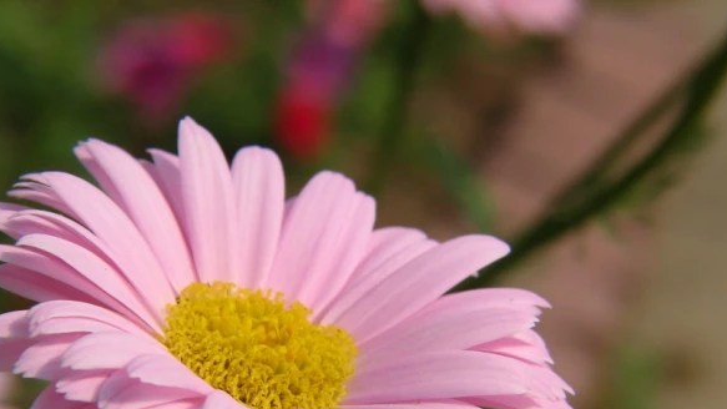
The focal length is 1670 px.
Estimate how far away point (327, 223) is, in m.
0.183
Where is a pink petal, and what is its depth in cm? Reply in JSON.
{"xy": [437, 379], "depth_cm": 16.2}
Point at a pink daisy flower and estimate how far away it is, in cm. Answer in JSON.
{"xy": [266, 348], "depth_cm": 17.1}
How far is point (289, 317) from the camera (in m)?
0.179
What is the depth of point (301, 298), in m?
0.186
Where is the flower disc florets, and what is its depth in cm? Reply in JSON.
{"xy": [259, 349], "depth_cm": 17.0}
